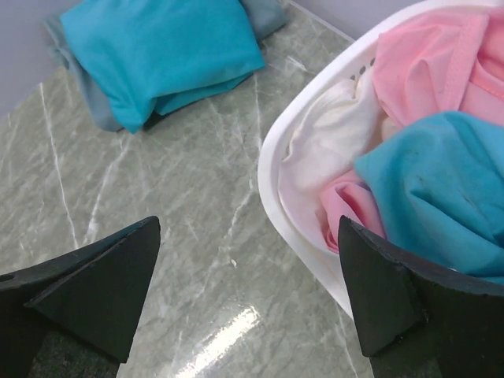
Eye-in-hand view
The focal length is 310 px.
Which way does the fabric seen at [340, 127] travel if it's shoved outward, away from the photo's middle, left or right?
A: right B: left
A
Suppose the fabric seen at [340, 127] gets bumped leftward in the photo. Does that move it toward the centre?
A: yes B: no
A
